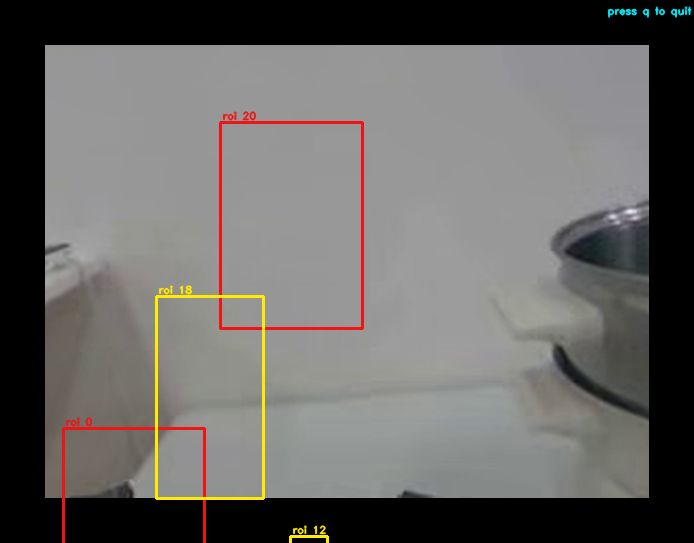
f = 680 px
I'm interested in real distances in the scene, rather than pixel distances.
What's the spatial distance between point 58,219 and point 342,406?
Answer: approximately 405 mm
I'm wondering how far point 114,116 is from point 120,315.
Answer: approximately 235 mm
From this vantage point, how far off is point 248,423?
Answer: approximately 748 mm
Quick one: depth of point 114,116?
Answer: approximately 756 mm
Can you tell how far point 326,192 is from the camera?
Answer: approximately 757 mm
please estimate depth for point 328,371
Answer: approximately 796 mm
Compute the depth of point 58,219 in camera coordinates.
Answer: approximately 784 mm
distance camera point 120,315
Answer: approximately 802 mm
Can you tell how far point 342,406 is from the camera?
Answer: approximately 763 mm
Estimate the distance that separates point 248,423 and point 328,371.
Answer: approximately 114 mm
